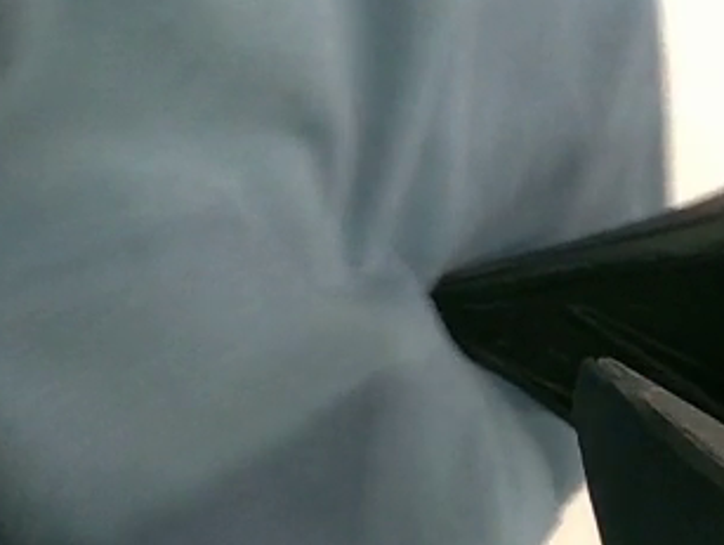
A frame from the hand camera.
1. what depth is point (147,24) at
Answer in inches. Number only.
4.9
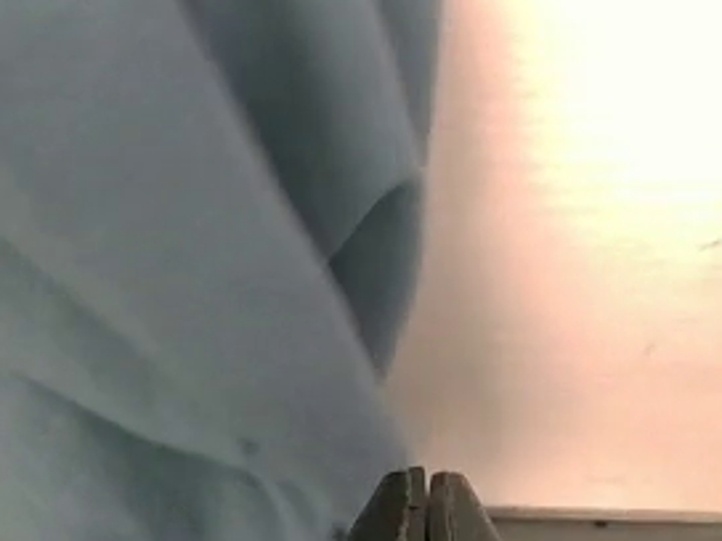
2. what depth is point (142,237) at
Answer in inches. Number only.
7.6
